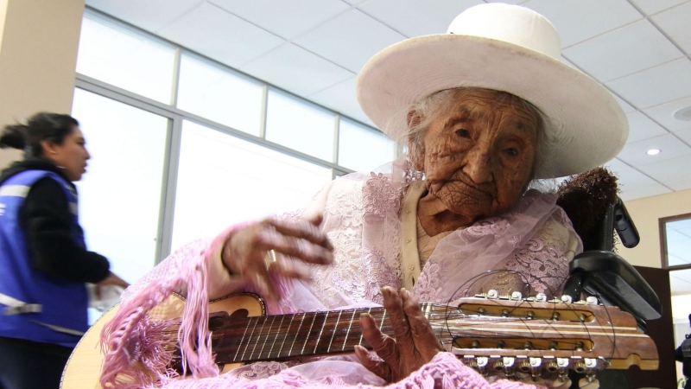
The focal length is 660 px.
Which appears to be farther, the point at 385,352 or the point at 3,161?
the point at 3,161

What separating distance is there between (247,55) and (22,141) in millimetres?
2329

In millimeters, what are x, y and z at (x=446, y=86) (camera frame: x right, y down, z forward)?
(226, -242, 1486)

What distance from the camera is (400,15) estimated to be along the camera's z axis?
158 inches

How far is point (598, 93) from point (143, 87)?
139 inches

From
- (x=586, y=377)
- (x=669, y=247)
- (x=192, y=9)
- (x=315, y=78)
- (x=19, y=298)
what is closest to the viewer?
(x=586, y=377)

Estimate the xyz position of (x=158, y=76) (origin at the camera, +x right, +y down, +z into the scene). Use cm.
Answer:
(-127, -80, 450)

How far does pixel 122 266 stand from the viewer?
4.03 m

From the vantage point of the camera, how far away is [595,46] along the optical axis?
4.32 meters

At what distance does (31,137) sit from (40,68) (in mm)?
1248

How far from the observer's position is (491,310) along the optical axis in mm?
854

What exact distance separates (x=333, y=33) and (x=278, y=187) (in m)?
1.41

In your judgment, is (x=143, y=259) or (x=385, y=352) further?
(x=143, y=259)

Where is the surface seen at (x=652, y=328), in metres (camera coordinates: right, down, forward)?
(1.03, 0.45, 2.21)

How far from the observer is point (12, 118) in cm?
325

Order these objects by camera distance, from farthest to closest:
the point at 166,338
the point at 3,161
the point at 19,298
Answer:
1. the point at 3,161
2. the point at 19,298
3. the point at 166,338

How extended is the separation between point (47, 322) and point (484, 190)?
4.47 feet

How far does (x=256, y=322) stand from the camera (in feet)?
3.80

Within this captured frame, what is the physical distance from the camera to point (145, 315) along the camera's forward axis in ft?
3.75

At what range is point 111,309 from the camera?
1.29 m

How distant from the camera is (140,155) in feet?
14.2

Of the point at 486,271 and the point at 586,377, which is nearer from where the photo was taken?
the point at 586,377

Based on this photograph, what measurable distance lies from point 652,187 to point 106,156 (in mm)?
5684
